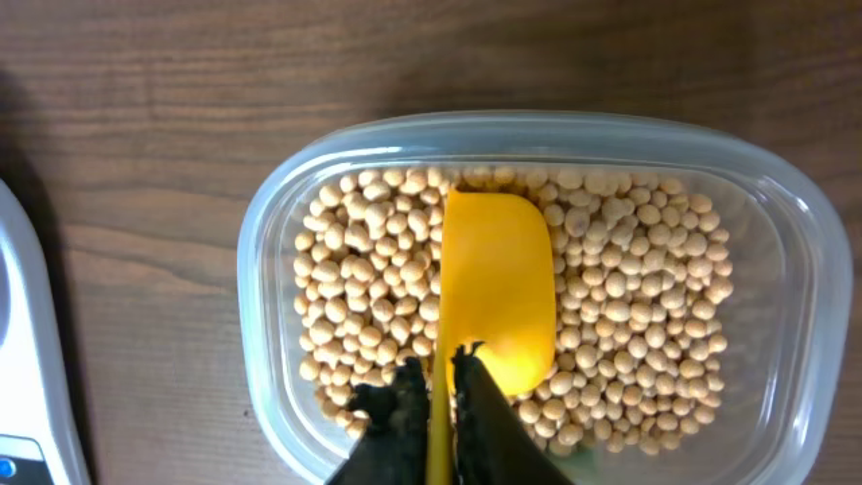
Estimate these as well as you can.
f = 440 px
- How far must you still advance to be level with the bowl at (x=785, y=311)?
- Around 2.5 cm forward.
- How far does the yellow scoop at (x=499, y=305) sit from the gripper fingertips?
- I estimate 3.0 cm.
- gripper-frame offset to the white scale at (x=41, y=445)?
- Move the gripper 20.5 cm left, 12.3 cm down and 9.0 cm forward.
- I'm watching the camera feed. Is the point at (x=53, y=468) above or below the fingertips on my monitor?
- The point at (x=53, y=468) appears below the fingertips in the photo.
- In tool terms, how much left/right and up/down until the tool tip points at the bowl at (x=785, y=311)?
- Move 9.5 cm right and 0.6 cm up to align with the bowl at (x=785, y=311).
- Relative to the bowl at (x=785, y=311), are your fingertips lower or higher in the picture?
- In the picture, the fingertips appear lower than the bowl at (x=785, y=311).
